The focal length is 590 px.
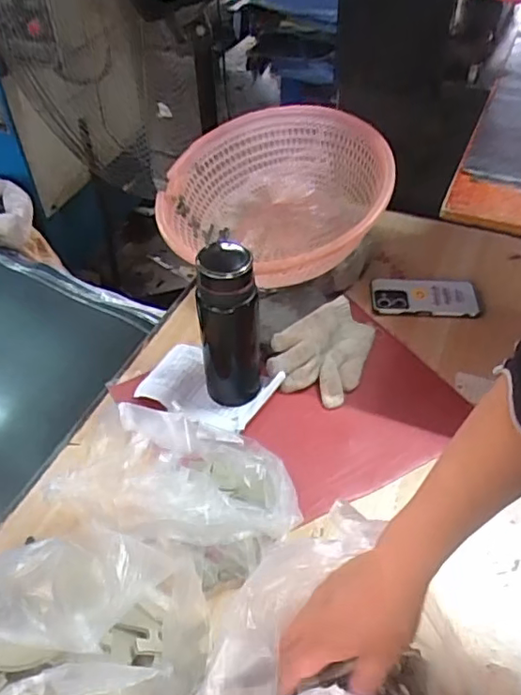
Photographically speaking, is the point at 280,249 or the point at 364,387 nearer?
the point at 364,387

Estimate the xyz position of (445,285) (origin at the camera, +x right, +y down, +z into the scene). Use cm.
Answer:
(31.0, -10.3, 97.9)

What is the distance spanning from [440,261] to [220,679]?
2.746 feet

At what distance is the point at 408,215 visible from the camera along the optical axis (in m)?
1.136

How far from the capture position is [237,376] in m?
0.844

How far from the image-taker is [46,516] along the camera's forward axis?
691 mm

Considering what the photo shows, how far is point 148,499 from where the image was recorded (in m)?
0.569

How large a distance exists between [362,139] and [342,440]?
0.437 m

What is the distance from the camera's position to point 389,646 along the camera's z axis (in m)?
0.393

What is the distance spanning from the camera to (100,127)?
5.946 feet

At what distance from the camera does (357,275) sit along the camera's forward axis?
0.992m

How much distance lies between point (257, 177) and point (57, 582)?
71.8 cm

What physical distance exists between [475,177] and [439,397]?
0.940 feet

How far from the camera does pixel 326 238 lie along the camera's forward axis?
3.019ft

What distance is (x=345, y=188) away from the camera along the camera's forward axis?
0.955 m

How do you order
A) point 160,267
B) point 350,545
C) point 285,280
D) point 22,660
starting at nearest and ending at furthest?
point 350,545 → point 22,660 → point 285,280 → point 160,267

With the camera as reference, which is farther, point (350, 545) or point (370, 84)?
point (370, 84)

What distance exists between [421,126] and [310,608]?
89.1 cm

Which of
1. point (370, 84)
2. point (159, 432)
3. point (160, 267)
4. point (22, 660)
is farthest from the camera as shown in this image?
point (160, 267)

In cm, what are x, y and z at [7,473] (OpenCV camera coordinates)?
(-43.3, 21.8, 103.1)

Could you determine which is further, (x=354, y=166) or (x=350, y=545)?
(x=354, y=166)

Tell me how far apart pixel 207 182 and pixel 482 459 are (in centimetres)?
67.9

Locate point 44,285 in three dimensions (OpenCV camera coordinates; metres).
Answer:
(-0.492, -0.142, 1.382)
